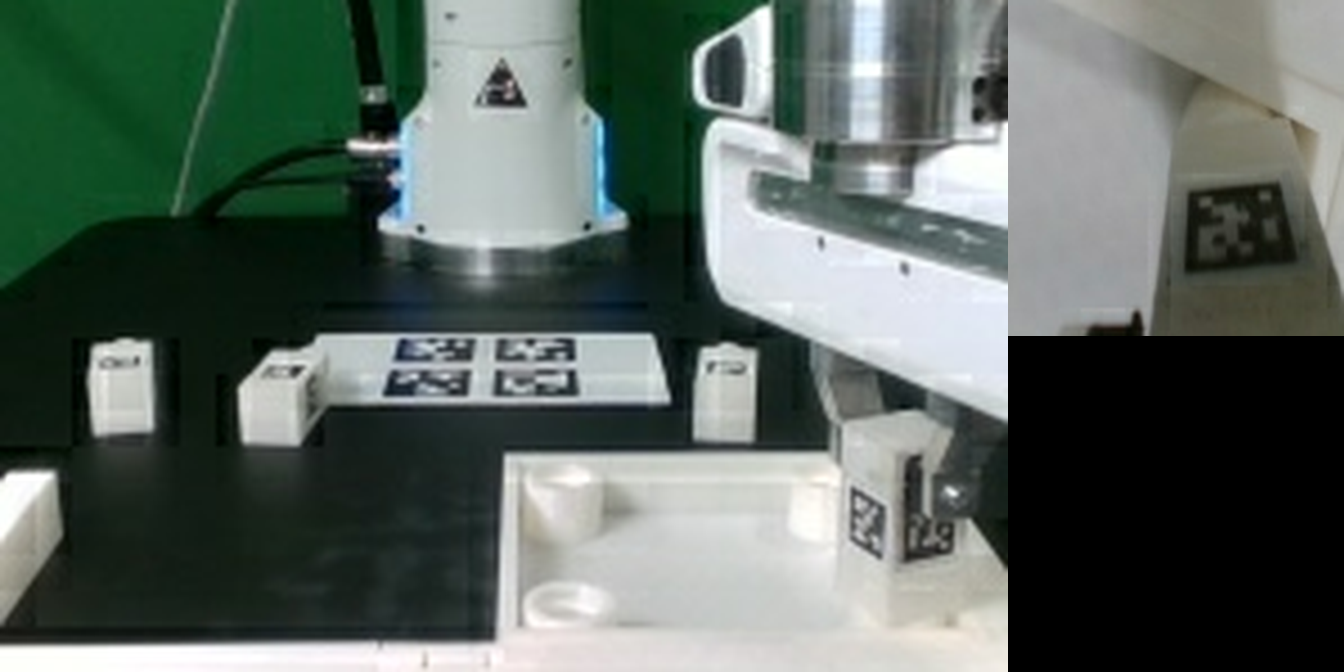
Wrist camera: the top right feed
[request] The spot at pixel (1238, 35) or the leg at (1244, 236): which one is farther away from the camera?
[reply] spot at pixel (1238, 35)
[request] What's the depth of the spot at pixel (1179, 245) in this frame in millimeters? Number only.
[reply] 79
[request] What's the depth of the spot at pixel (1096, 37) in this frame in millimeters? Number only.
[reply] 140
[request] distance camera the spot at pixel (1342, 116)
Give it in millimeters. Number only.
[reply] 114
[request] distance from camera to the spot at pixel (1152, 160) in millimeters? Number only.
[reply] 147
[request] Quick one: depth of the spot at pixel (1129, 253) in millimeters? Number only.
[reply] 154
